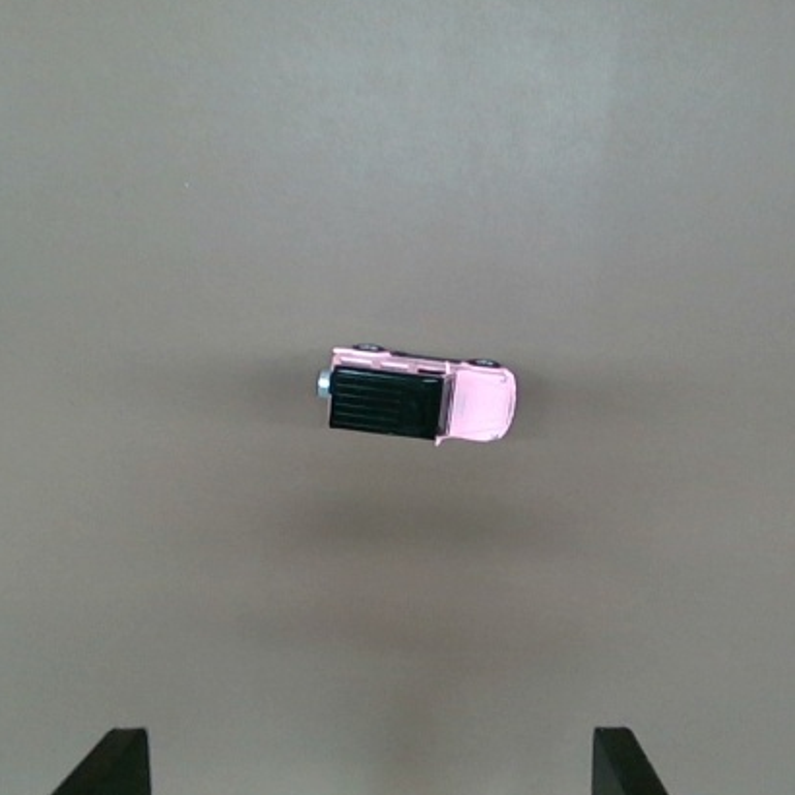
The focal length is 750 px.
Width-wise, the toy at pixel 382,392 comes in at 6 centimeters.
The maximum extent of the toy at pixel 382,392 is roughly 13 centimeters.
